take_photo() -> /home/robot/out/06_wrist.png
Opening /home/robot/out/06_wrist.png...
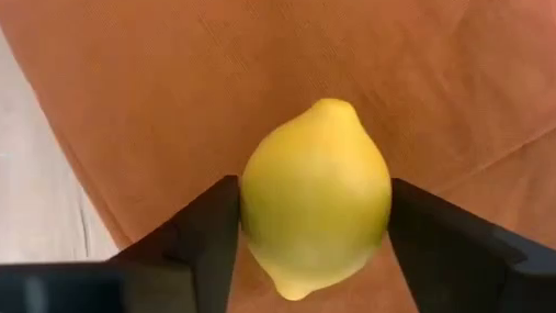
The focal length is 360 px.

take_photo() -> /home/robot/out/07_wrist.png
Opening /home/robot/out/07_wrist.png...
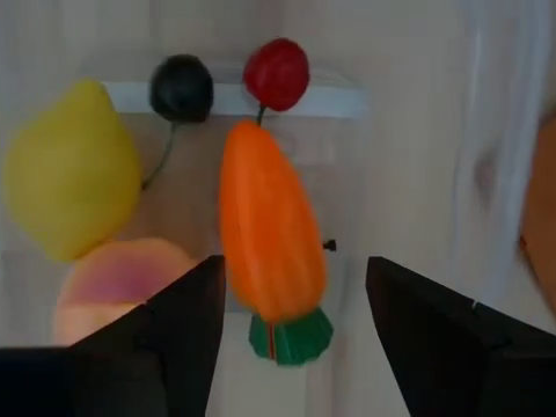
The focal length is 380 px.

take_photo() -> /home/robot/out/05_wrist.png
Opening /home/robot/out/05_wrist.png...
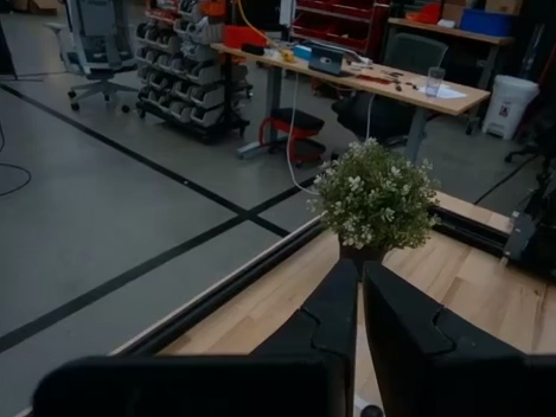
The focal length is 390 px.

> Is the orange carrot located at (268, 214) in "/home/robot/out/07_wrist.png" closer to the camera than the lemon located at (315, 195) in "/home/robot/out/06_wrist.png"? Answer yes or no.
no
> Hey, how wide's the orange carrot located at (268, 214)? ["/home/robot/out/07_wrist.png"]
~1.3 inches
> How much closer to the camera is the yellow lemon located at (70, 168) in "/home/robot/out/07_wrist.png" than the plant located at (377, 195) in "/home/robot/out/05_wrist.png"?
16.1 inches
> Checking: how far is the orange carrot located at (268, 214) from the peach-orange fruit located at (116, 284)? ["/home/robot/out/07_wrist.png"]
~2.1 inches
